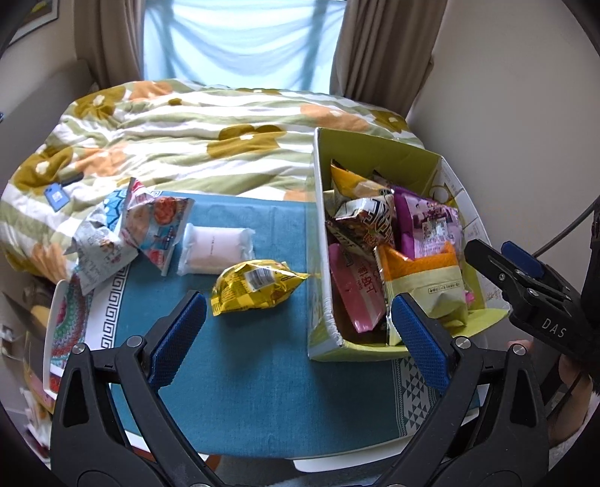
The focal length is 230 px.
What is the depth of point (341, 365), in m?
0.253
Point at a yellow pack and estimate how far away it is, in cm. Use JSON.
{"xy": [257, 283], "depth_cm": 25.1}
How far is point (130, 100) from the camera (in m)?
0.783
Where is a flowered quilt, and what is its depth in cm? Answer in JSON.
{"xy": [171, 134], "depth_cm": 76.2}
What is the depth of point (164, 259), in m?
0.284
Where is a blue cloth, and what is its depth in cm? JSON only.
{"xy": [246, 391], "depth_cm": 22.0}
